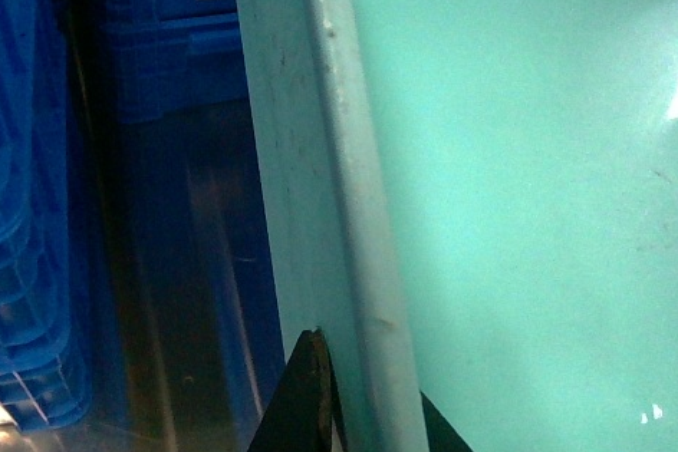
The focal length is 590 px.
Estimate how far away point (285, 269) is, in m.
0.12
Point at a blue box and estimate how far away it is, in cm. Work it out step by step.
Pixel: (186, 63)
Edge pixels: (167, 22), (179, 107)
Size in the image = sqrt((179 - 167)**2 + (107 - 22)**2) = 86 px
Real size ~ 10.4 cm
Depth = focal length * real size / size in the image = 590 * 10.4 / 86 = 71.3 cm
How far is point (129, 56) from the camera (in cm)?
65.7
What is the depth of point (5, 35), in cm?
34.2
